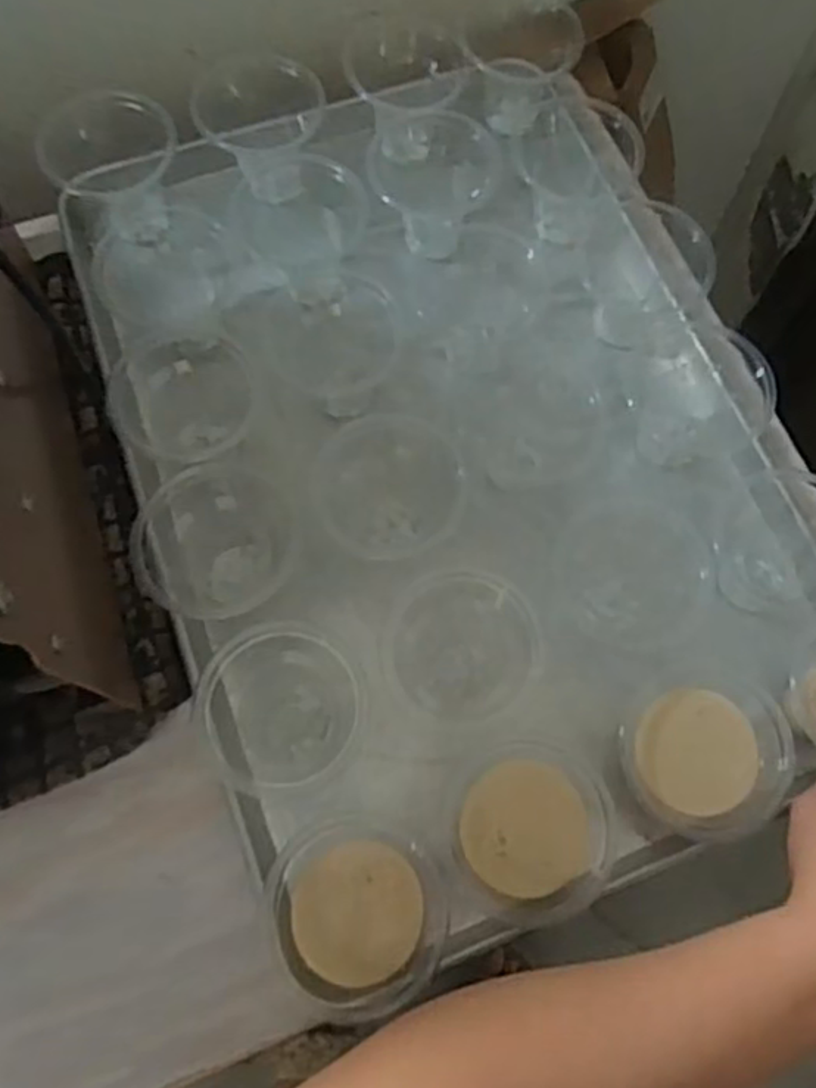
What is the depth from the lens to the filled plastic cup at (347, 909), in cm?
47.2
